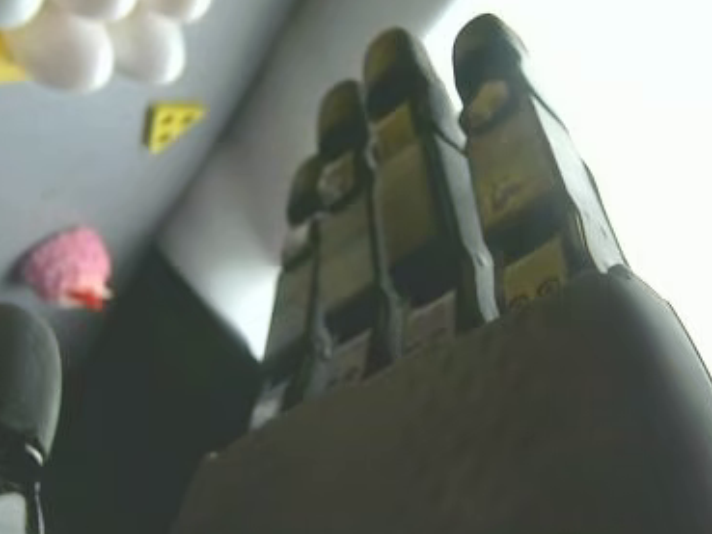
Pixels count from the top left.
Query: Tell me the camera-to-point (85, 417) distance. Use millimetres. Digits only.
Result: 765
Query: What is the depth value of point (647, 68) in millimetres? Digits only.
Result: 367
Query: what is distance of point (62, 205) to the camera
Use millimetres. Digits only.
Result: 437
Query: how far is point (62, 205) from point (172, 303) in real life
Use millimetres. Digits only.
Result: 238
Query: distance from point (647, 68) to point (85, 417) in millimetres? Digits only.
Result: 710
